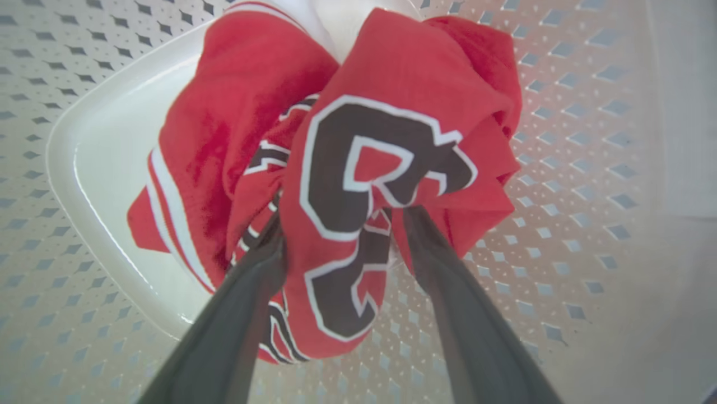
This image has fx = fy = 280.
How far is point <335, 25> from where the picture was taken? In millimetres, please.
Roughly 169 millimetres.

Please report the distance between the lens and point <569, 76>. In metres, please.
0.118 metres or so.

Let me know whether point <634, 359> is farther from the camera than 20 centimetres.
no

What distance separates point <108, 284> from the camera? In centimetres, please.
Point <108, 284> sits about 16.5 centimetres away.

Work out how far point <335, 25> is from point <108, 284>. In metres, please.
About 0.211 metres, straight-line.

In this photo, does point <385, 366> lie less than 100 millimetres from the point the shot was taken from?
no

